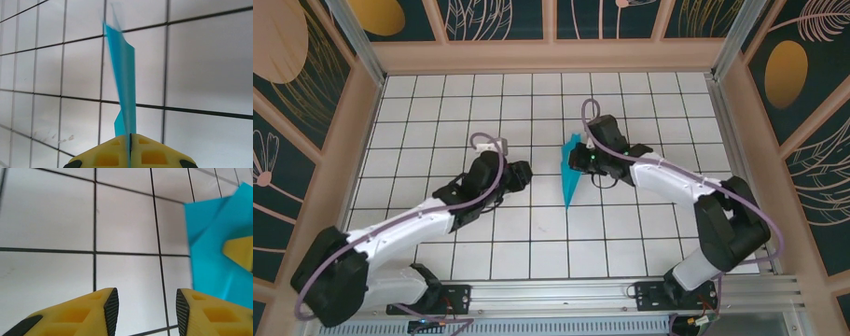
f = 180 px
Q1. What distance separates the folded paper at (218, 234) from the camera? (in centimeters)
A1. 19.9 cm

Q2. For alignment with the folded paper at (218, 234), would you move the gripper left or right?
A2. right

